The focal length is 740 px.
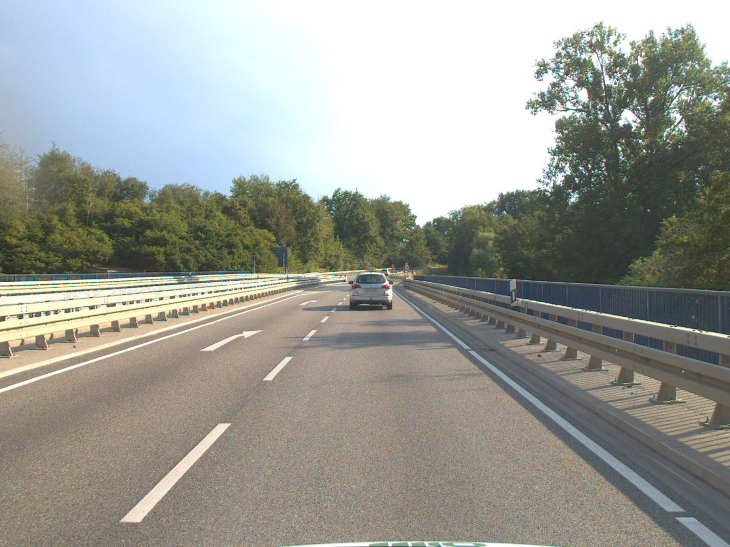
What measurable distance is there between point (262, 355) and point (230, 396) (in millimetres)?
4146

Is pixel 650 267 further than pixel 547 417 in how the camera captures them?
Yes

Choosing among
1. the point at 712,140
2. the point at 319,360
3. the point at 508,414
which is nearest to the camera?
the point at 508,414

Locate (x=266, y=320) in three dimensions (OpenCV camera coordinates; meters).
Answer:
(-2.82, 1.28, 21.19)

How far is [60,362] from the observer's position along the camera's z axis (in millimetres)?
11922

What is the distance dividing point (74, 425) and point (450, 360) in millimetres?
6686

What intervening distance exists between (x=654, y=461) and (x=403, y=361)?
6.56 m

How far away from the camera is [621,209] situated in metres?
78.3

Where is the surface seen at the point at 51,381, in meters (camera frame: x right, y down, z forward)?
(-4.18, 1.38, 9.96)

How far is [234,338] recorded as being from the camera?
15948mm

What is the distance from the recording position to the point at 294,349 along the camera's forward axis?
45.9 feet

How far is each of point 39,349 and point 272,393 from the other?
6159mm

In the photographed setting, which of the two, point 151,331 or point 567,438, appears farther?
point 151,331

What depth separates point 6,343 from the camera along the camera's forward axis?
1239cm

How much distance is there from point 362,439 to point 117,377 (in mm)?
4939

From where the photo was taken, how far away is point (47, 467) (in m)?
5.84

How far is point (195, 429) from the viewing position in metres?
7.22

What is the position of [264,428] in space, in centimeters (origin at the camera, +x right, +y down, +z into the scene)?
(-97, 143, 715)

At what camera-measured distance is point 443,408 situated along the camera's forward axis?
8.25 m

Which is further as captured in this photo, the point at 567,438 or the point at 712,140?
the point at 712,140

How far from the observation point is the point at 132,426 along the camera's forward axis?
7.31 meters

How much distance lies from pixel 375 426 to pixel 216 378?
12.4 ft

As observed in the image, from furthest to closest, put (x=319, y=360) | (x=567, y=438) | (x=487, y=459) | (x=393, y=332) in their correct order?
(x=393, y=332)
(x=319, y=360)
(x=567, y=438)
(x=487, y=459)
